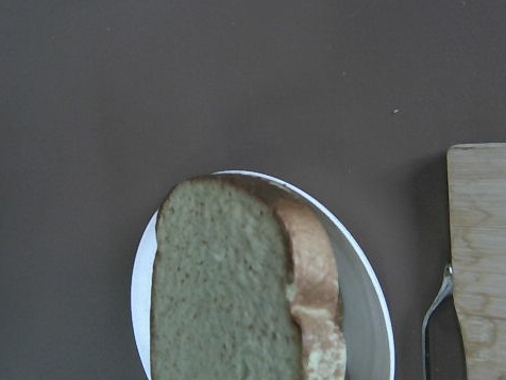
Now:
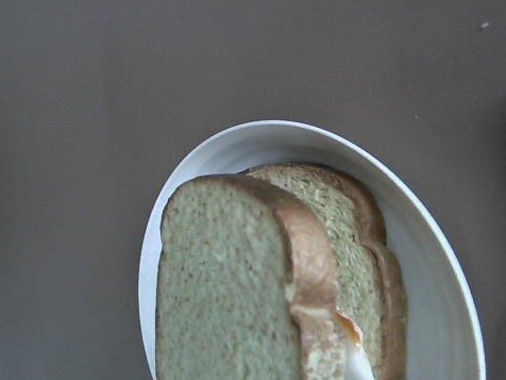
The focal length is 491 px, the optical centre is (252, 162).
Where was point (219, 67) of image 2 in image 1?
[196, 118]
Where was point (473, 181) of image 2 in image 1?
[387, 220]
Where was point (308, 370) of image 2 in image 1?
moved
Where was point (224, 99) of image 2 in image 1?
[200, 144]
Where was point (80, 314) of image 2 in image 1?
[68, 317]
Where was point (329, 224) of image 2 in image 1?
hidden
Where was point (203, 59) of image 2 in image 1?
[182, 110]
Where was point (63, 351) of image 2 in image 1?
[51, 350]
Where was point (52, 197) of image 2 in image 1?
[38, 215]
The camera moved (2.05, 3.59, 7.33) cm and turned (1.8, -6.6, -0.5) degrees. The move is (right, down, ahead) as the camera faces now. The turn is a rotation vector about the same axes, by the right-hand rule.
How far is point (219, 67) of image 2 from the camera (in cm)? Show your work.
Match in image 1: (196, 118)
Lens distortion: small
With the camera's turn undone = (196, 118) rotated by (-1.8, 6.6, 0.5) degrees = (253, 134)
Disparity in y = 134 - 67 = 67 px
Pixels from centre = 134 - 162 = -28 px
Depth = (focal length * move down - pixels from centre * move ahead) / disparity = (491 * 3.59 - (-28) * 7.33) / 67 = (1762.69 - (-205.24)) / 67 = 1967.93 / 67 = 29.4 cm
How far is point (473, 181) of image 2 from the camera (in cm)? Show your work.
Match in image 1: (387, 220)
Lens distortion: small
With the camera's turn undone = (387, 220) rotated by (-1.8, 6.6, 0.5) degrees = (450, 240)
Disparity in y = 240 - 181 = 59 px
Pixels from centre = 240 - 162 = 78 px
Depth = (focal length * move down - pixels from centre * move ahead) / disparity = (491 * 3.59 - 78 * 7.33) / 59 = (1762.69 - 571.74) / 59 = 1190.95 / 59 = 20.2 cm
